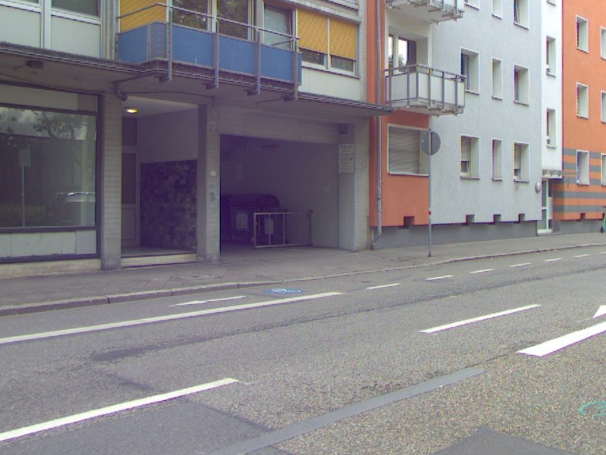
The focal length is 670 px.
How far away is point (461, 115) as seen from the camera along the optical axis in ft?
74.1

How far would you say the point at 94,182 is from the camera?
12726 mm

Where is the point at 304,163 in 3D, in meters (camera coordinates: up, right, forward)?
(1.80, -0.01, 19.91)

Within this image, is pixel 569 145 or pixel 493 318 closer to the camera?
pixel 493 318

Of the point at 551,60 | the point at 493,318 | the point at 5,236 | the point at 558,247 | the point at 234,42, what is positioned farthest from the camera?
the point at 551,60

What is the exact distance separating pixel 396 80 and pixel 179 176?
23.3ft

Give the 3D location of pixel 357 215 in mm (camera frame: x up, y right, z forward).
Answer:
(333, 1463, 18882)

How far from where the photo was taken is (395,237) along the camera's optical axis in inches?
800

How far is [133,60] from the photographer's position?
12.1 m

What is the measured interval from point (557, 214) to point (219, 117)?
1828cm

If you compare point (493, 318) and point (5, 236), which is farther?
point (5, 236)

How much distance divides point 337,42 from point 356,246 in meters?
5.31

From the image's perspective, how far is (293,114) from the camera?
1760 centimetres

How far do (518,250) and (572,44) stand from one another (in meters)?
14.2

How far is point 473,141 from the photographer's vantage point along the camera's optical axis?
76.5 ft

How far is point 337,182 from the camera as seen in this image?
18.9m

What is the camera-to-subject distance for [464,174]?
74.8ft

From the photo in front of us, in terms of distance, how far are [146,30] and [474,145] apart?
14181 mm

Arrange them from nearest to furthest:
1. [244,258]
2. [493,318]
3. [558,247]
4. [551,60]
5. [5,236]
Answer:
[493,318], [5,236], [244,258], [558,247], [551,60]

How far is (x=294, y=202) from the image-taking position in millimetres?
20192

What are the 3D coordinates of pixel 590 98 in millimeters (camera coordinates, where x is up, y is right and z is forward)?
(5563, 12716, 31054)

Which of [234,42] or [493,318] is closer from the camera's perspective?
[493,318]

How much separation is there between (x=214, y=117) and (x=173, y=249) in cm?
310
